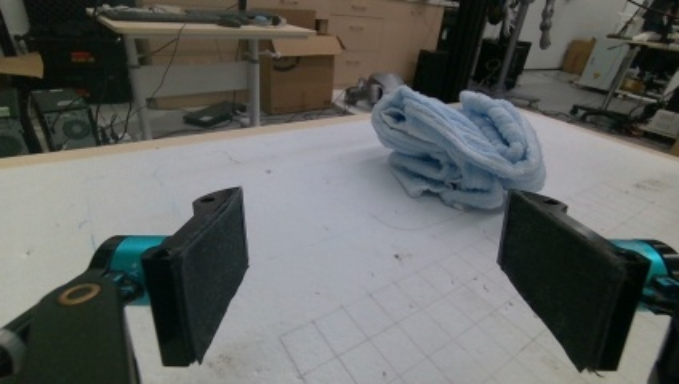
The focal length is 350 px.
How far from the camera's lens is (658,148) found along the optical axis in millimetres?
2704

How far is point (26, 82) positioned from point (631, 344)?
102.99 inches

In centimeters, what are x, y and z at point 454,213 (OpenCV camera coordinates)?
(9.8, 1.8, 29.9)

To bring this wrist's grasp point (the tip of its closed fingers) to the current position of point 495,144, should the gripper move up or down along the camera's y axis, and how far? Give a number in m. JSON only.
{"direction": "up", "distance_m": 0.049}

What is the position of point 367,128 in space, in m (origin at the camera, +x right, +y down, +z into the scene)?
(0.037, -0.085, 0.466)

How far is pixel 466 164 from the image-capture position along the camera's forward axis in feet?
0.953

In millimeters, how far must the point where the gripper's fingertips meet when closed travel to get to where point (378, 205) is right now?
185

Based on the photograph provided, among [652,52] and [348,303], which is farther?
[652,52]

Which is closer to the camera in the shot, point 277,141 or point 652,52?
point 277,141

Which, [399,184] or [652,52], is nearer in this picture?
[399,184]

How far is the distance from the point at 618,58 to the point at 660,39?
1.050 ft

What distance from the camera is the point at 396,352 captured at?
0.574 ft

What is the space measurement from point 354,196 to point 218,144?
6.58 inches

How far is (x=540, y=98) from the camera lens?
11.530ft

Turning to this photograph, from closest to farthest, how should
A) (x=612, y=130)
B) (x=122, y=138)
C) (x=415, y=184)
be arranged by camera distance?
1. (x=415, y=184)
2. (x=122, y=138)
3. (x=612, y=130)

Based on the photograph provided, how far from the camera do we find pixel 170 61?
1795 mm

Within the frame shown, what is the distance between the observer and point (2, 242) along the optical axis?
217 mm

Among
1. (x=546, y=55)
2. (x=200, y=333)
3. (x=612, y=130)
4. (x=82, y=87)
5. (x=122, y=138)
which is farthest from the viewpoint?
(x=546, y=55)

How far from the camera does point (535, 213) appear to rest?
87 mm

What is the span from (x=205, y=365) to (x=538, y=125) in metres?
0.593

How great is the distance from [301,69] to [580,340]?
2.501 metres

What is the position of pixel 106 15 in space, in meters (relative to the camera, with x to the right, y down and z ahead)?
(-0.807, -0.613, 1.192)

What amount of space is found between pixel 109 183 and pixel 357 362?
25.1 cm

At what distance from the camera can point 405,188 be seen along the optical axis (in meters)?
0.324

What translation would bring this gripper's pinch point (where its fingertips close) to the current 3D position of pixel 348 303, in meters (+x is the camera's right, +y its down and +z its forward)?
(-0.005, 0.057, 0.087)

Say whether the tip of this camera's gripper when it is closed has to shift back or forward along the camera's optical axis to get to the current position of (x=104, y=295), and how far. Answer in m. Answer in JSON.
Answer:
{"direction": "back", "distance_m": 0.053}

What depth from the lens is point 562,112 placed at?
3208 mm
